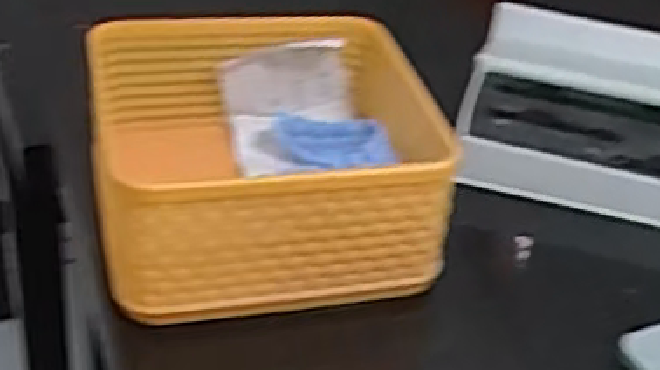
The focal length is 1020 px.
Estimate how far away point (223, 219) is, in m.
0.403
